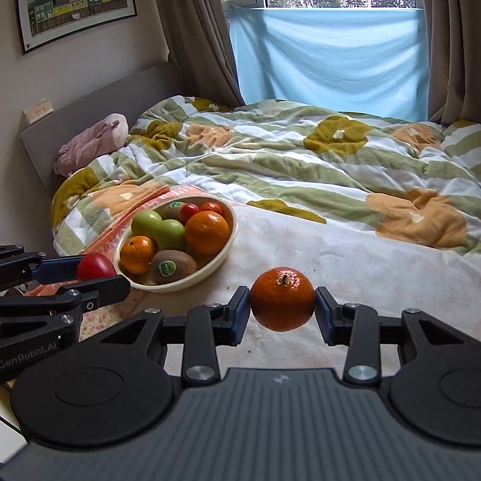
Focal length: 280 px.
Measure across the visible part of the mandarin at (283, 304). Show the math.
Real size ≈ 3.3 cm
Edges: (272, 268), (292, 329)
Apparent size = √((292 − 272)² + (329 − 268)²) = 64 px
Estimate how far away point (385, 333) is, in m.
0.087
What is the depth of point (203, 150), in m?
1.103
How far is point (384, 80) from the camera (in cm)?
124.0
